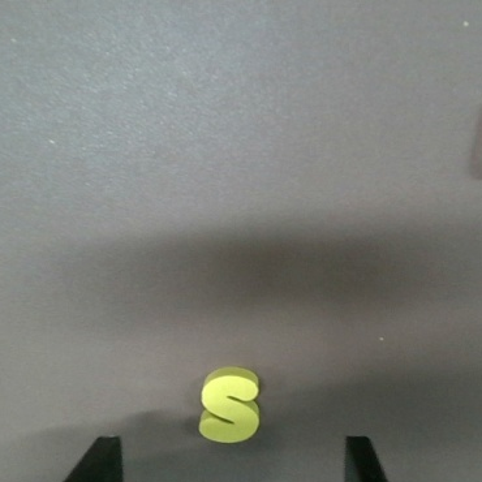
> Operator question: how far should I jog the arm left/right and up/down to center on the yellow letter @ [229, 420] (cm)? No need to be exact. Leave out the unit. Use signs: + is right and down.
(0, -1)
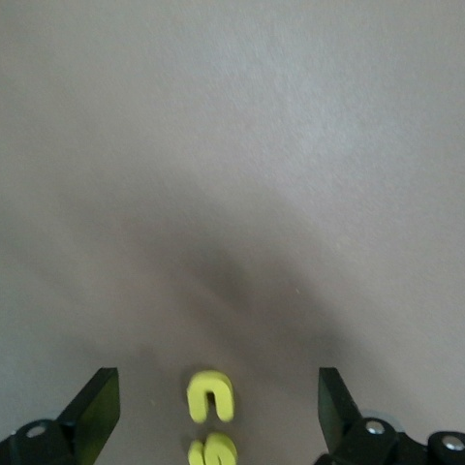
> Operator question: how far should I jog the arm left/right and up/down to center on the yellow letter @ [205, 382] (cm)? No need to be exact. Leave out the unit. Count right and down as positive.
(-1, 2)
